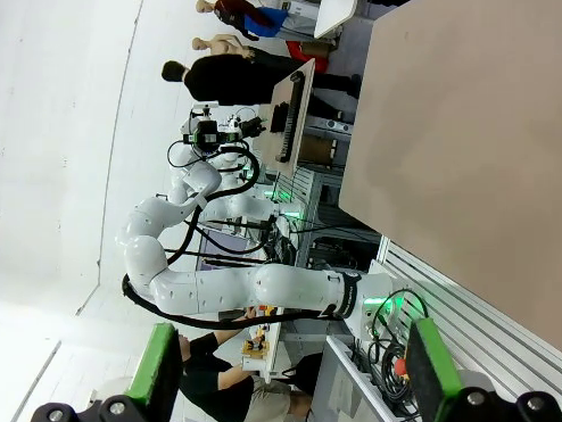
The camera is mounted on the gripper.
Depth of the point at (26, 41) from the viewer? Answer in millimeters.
The depth is 4576 millimeters.
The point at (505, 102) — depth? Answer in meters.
Around 0.57 meters.
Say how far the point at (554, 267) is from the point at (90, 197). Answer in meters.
They're about 5.53 meters apart.
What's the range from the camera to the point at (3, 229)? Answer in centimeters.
Close to 497 centimeters.
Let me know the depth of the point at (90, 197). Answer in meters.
That's 5.14 meters.
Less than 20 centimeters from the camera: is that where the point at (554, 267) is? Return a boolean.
false
